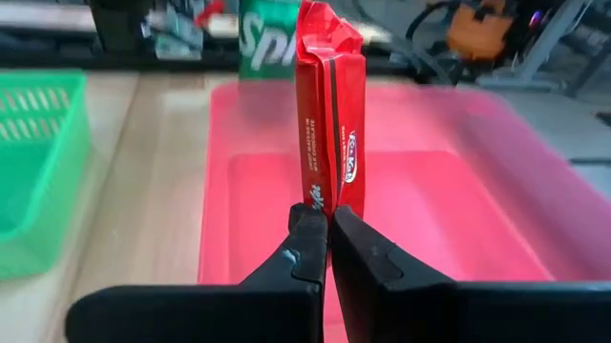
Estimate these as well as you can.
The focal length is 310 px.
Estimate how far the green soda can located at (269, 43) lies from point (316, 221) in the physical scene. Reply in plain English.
Looks like 199 millimeters.
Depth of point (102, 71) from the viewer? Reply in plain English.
The camera is 342 millimeters from point (102, 71).
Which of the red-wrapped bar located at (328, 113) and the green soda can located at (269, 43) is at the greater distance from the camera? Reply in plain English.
the green soda can
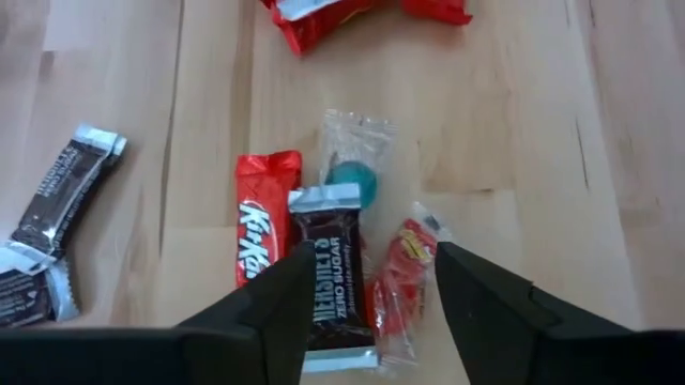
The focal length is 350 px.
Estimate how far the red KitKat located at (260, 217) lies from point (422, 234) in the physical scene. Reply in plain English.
Looks like 74 millimeters.
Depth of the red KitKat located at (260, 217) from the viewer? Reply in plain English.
The camera is 157 millimeters from the red KitKat located at (260, 217).
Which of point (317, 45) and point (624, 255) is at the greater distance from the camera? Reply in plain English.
point (317, 45)
